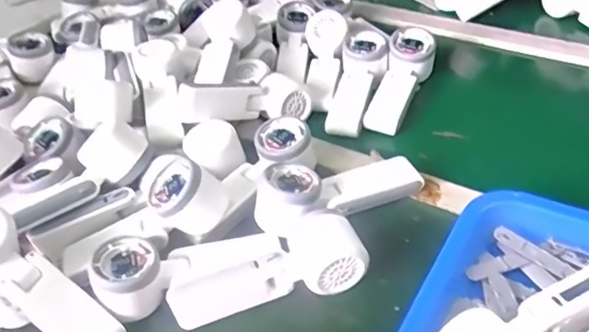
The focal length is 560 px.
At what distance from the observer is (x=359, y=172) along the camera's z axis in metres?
0.58

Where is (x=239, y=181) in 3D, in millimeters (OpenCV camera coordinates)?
(-58, 17, 588)

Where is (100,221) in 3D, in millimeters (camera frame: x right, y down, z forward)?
(-191, 55, 548)

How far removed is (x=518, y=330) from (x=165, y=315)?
0.28 m

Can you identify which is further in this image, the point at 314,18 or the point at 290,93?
the point at 314,18

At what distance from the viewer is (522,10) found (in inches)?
36.00

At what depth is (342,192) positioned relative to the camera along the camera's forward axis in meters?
0.55

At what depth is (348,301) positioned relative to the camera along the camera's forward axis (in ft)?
1.59

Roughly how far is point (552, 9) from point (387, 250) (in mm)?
558

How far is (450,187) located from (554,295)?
20.3 cm

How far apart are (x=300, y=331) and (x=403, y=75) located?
0.38 m

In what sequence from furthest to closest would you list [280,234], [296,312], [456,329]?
[280,234] > [296,312] > [456,329]

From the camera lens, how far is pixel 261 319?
471 mm

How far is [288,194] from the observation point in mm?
514

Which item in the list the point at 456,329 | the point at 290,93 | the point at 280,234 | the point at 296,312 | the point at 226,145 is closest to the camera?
the point at 456,329

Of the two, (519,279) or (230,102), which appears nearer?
(519,279)

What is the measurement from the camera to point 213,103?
606 mm

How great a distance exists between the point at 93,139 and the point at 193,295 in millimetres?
208

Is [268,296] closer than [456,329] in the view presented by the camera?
No

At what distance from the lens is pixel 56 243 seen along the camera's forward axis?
0.55 metres

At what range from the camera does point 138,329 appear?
482 millimetres

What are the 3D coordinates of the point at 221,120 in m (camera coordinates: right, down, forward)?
(-0.082, -0.051, 0.624)

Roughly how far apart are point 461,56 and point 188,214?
0.64m
